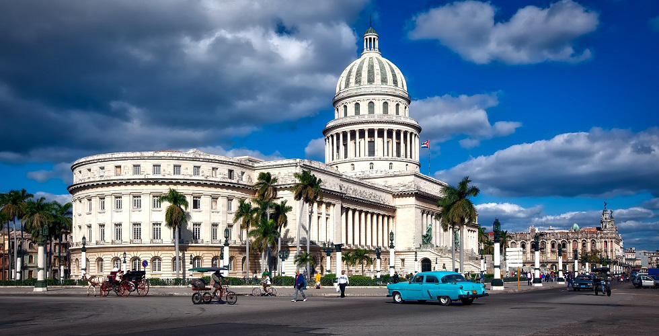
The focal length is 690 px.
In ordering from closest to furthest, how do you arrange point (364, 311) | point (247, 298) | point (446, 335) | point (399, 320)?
1. point (446, 335)
2. point (399, 320)
3. point (364, 311)
4. point (247, 298)

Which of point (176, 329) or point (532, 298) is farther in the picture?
point (532, 298)

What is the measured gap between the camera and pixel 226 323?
23.8 m

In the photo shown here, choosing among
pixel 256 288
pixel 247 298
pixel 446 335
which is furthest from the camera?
pixel 256 288

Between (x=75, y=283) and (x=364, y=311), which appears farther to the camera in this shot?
(x=75, y=283)

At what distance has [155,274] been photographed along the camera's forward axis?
3115 inches

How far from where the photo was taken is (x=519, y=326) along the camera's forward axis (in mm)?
22141

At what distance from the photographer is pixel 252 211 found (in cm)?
7781

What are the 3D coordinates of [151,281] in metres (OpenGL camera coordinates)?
(-17.43, -11.17, -67.62)

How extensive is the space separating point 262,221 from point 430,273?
132ft

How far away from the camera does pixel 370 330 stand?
21109 millimetres

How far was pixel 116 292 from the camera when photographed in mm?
44594

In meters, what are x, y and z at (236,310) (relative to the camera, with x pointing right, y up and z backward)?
(-4.12, -6.31, -30.48)

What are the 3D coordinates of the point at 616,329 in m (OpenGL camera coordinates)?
(8.74, -4.93, -21.03)

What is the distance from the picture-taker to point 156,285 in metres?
66.3

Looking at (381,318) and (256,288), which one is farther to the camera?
(256,288)

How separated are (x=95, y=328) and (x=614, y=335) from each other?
15.9 m

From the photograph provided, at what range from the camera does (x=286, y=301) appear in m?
39.5

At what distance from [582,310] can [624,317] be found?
4.58 m

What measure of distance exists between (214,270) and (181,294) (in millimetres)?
12018

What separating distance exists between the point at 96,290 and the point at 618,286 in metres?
56.2

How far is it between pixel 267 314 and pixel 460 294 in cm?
1026

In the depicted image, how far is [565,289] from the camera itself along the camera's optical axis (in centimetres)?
6344
